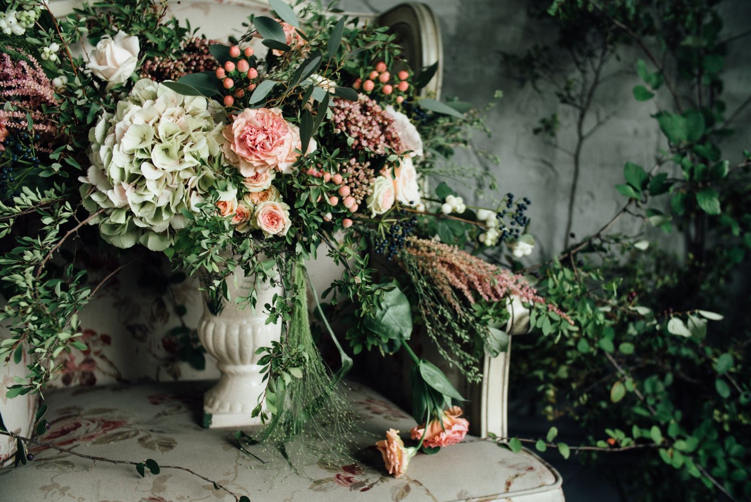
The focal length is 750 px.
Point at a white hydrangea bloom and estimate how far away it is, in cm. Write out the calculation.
Location: (151, 164)
Opposite edges: (116, 246), (180, 94)
Size in pixels = √((180 - 116)² + (246 - 94)²) = 165 px
Actual size ≈ 16.5 cm
Distance = focal length · actual size / size in pixels = 750 · 16.5 / 165 = 75.0 cm
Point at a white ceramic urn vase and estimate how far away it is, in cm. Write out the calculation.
Location: (237, 351)
Opposite edges: (227, 426), (248, 276)
Size in pixels = √((248 - 227)² + (426 - 276)²) = 151 px
Actual size ≈ 18.0 cm
Distance = focal length · actual size / size in pixels = 750 · 18.0 / 151 = 89.4 cm
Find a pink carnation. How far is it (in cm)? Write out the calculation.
Location: (261, 142)
Opposite edges: (225, 139), (301, 145)
Size in pixels = √((301 - 225)² + (145 - 139)²) = 76 px
Actual size ≈ 7.7 cm
Distance = focal length · actual size / size in pixels = 750 · 7.7 / 76 = 76.0 cm
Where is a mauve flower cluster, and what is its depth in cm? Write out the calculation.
Location: (471, 276)
Opposite edges: (405, 249), (571, 321)
Size in pixels = √((571 - 405)² + (321 - 249)²) = 181 px
Actual size ≈ 20.9 cm
Distance = focal length · actual size / size in pixels = 750 · 20.9 / 181 = 86.6 cm
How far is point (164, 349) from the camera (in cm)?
106.0
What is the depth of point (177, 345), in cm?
106.4
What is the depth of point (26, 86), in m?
0.75
